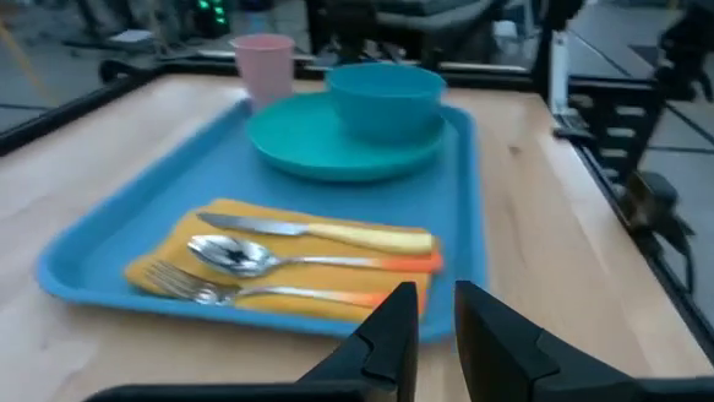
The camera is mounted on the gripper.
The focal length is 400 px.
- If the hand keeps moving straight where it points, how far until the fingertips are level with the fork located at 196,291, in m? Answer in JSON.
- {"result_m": 0.163}
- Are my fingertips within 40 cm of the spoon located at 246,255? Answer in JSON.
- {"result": true}
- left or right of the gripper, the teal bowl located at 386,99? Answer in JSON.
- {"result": "left"}
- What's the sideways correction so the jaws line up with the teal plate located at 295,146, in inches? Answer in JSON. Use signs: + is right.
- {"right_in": -5.4}
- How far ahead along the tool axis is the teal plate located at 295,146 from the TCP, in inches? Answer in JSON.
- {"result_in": 16.1}
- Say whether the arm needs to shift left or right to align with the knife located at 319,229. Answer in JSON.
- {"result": "left"}
